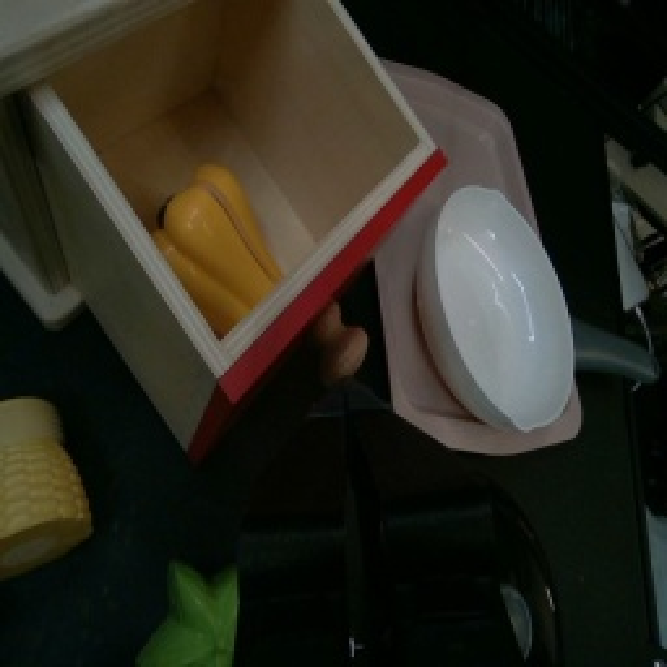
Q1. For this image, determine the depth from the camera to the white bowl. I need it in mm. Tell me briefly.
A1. The camera depth at the white bowl is 288 mm.

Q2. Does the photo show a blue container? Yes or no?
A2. No

